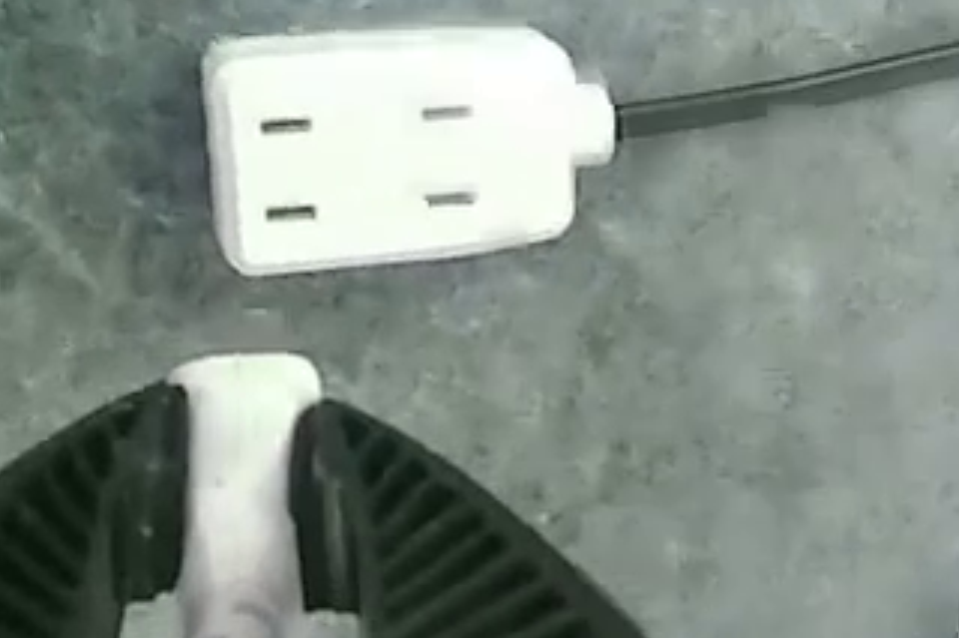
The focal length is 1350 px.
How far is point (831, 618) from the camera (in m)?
0.24
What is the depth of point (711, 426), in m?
0.22
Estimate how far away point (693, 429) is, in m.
0.22
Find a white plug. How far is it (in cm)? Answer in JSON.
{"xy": [397, 145], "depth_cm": 17.5}
